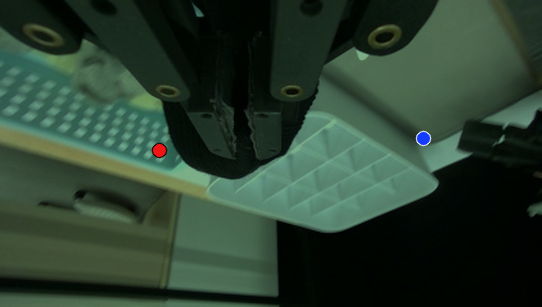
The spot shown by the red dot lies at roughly 36 cm from the camera.
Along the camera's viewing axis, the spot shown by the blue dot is 46 cm out.
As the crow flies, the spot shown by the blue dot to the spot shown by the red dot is 41 cm.
